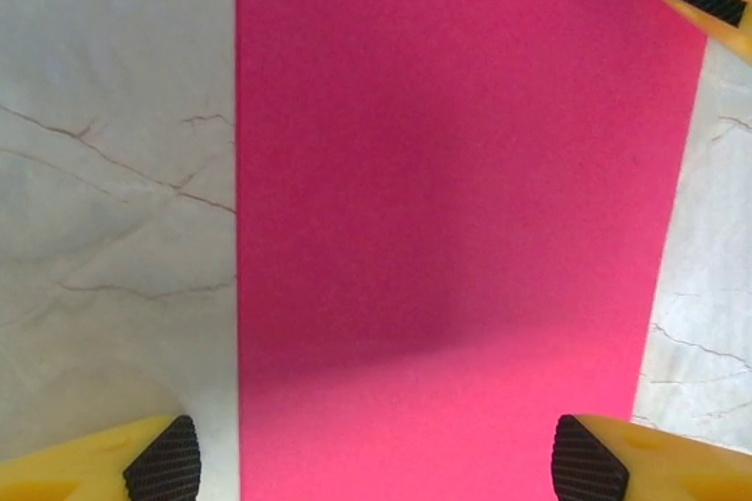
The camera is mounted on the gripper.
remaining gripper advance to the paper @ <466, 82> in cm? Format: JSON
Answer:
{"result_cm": 2.8}
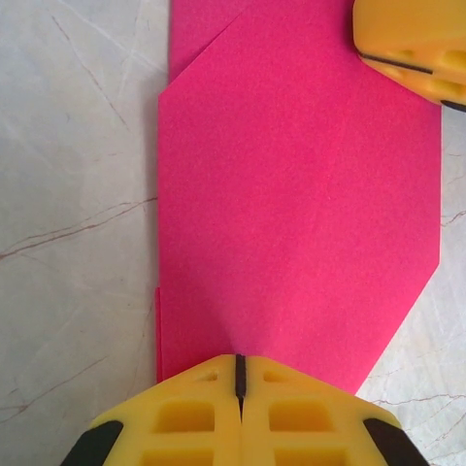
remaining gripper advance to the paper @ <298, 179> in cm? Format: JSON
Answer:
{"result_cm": 2.7}
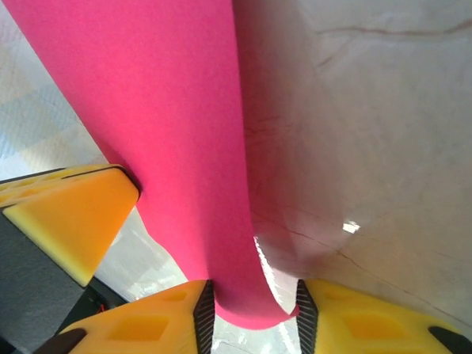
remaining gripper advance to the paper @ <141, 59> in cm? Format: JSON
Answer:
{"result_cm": 1.3}
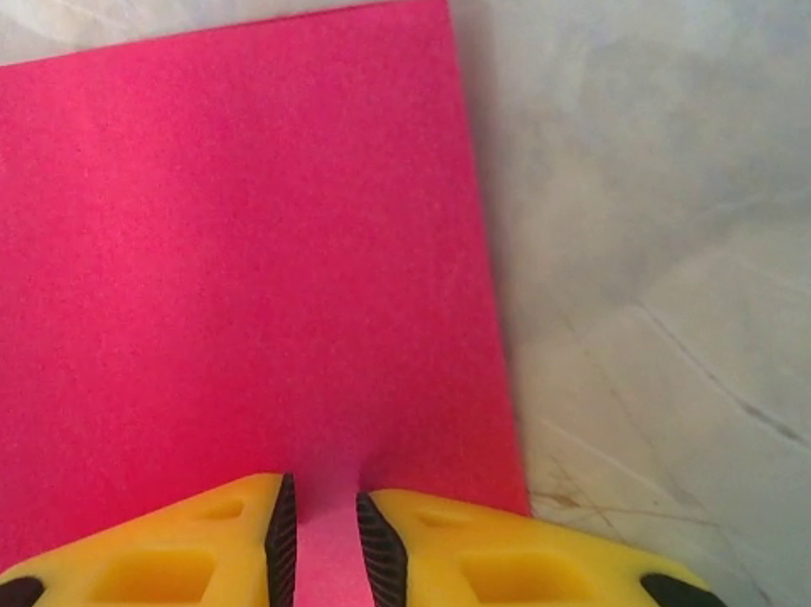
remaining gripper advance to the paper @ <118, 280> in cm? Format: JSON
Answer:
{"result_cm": 0.8}
